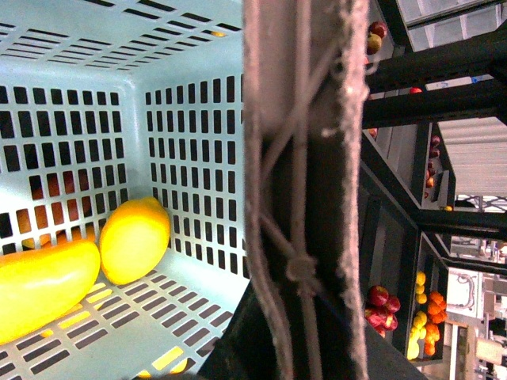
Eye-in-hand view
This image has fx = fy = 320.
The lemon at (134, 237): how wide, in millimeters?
About 81 millimeters.
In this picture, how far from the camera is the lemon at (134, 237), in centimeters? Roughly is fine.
About 29 centimeters.
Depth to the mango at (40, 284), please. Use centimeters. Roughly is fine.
About 24 centimeters.
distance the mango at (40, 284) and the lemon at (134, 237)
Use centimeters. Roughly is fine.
About 8 centimeters.
